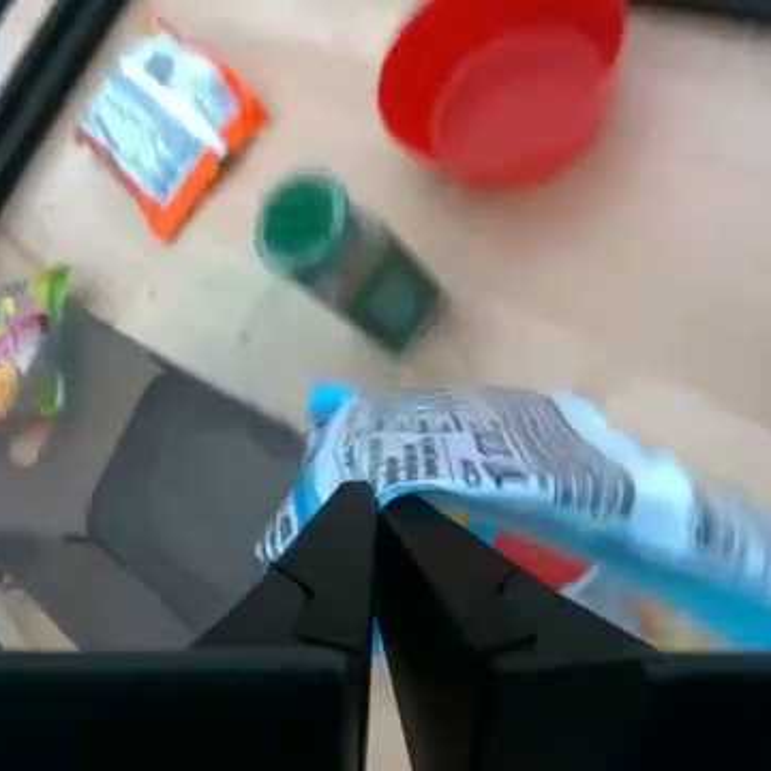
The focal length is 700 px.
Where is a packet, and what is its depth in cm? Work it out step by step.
Location: (176, 116)
Edges: (122, 179), (216, 60)
Apparent size = √((216 − 122)² + (179 − 60)²) = 152 px
Physical size ≈ 10.2 cm
Distance = focal length × physical size ÷ apparent size = 700 × 10.2 ÷ 152 = 47.0 cm
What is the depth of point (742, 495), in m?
0.27
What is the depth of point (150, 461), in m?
0.43
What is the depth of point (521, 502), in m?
0.11
